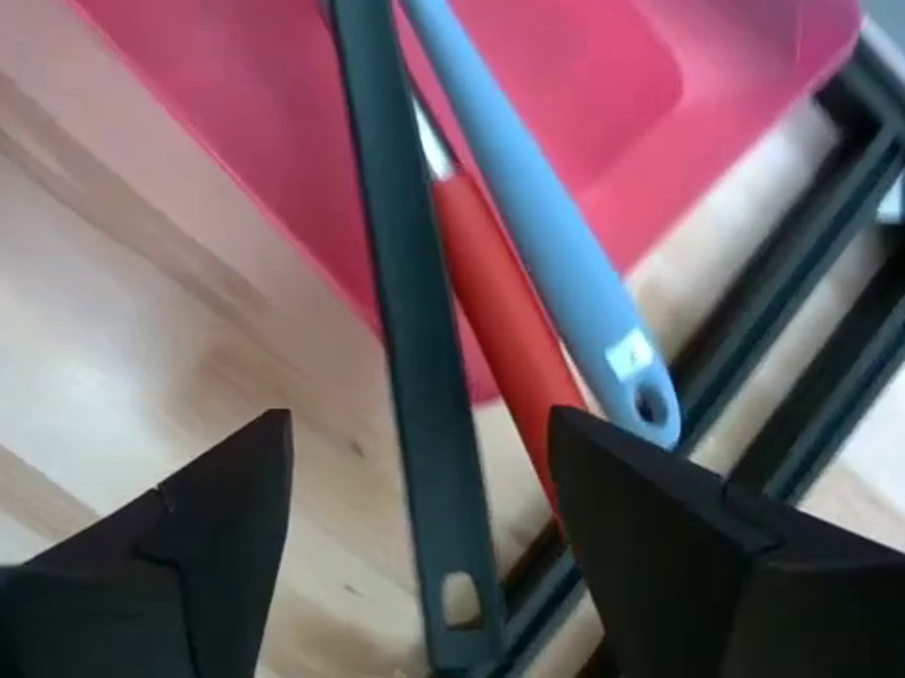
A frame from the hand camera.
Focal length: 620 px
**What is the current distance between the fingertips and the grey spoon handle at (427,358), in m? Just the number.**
0.052

